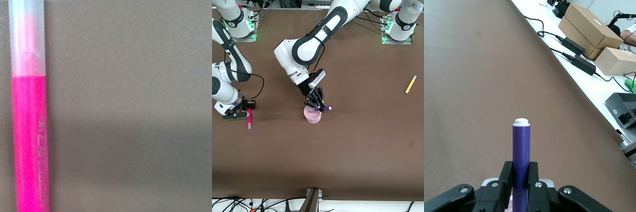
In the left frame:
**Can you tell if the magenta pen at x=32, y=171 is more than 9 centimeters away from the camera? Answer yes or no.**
yes

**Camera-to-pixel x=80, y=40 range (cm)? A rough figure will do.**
about 15 centimeters

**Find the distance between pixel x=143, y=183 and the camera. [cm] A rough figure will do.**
about 16 centimeters

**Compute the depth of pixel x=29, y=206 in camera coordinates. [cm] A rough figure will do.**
about 14 centimeters

